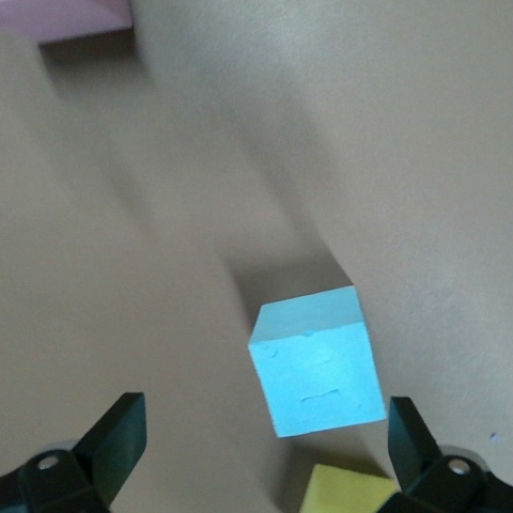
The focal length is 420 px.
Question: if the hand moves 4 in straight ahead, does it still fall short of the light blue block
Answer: No.

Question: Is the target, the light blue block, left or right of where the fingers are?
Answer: right

